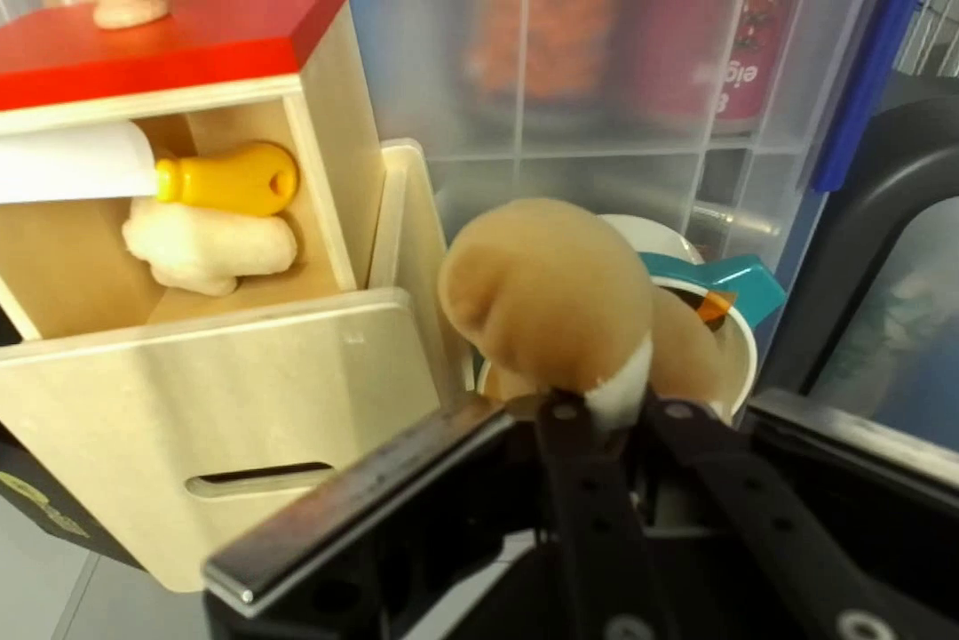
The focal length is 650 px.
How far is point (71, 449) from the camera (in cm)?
23.1
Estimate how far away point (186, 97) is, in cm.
16.5
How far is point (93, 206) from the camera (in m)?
0.243
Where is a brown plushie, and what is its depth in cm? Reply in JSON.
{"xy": [553, 303], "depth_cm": 14.8}
